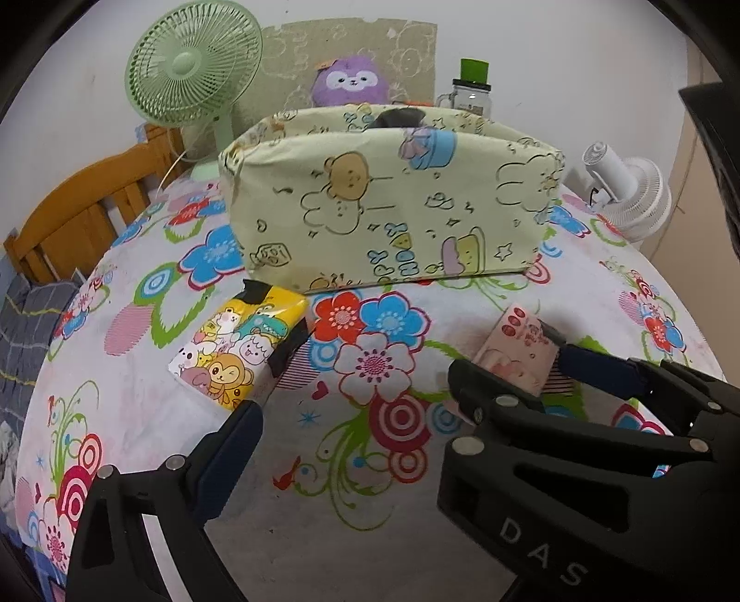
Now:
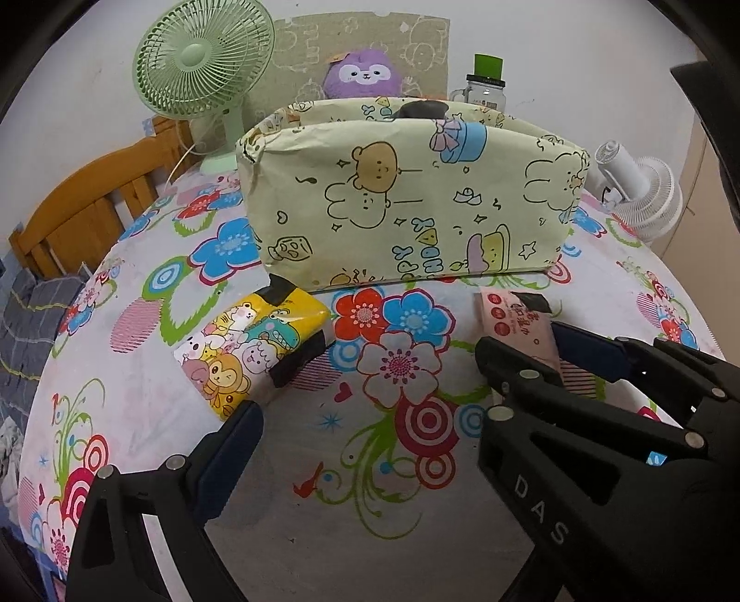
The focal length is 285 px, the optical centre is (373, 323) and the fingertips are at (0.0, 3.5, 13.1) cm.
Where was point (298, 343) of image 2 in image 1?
[287, 332]
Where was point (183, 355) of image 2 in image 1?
[179, 366]
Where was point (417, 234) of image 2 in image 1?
[391, 238]
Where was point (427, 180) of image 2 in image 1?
[398, 187]
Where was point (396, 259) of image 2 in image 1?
[372, 263]
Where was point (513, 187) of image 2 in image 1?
[485, 191]
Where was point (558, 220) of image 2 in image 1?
[533, 221]
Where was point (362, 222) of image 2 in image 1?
[337, 228]
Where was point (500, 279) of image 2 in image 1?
[477, 281]
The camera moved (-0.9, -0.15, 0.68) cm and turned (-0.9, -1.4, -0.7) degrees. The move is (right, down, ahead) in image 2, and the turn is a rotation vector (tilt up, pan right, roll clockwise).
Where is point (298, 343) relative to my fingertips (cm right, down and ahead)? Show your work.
Same point in image 1: (287, 332)
Lens distortion: too large to triangulate
Estimated depth ≈ 12.4 cm
Right of the camera = (x - centre x) · depth / focal length = (298 - 373) · 12.4 / 285 = -3.3 cm
Down from the camera = (y - centre y) · depth / focal length = (343 - 323) · 12.4 / 285 = 0.9 cm
Offset = (right, down, depth) - fingertips = (-3.3, 0.9, 12.4) - (0.0, 3.5, 13.1) = (-3.3, -2.6, -0.7) cm
Is that point where the fingertips would close? no
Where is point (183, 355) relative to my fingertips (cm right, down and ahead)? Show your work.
Same point in image 1: (179, 366)
Lens distortion: too large to triangulate
Estimated depth ≈ 11.3 cm
Right of the camera ≈ -9.0 cm
Down from the camera ≈ 1.5 cm
Offset = (right, down, depth) - fingertips = (-9.0, 1.5, 11.3) - (0.0, 3.5, 13.1) = (-9.0, -2.0, -1.8) cm
Is that point where the fingertips would close? no
